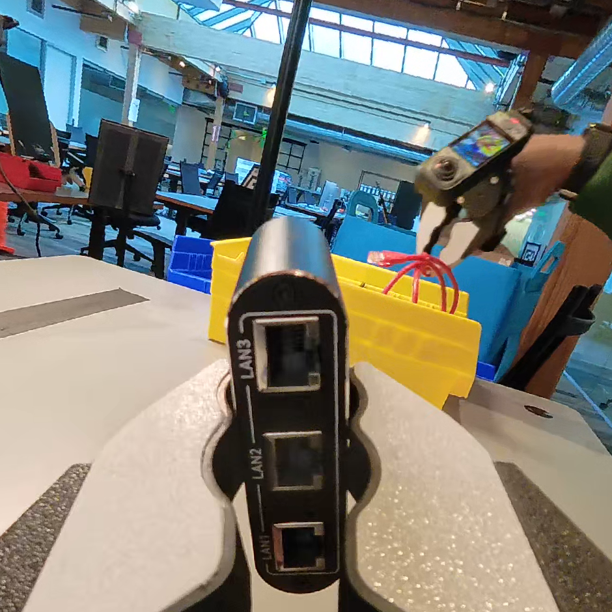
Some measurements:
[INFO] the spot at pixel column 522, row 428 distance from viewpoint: 0.561 meters
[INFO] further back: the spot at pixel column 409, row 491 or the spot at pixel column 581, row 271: the spot at pixel column 581, row 271
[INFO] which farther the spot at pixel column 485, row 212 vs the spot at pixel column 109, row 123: the spot at pixel column 109, row 123
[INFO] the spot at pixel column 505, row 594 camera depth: 0.064 meters
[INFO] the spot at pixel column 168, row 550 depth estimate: 0.070 meters
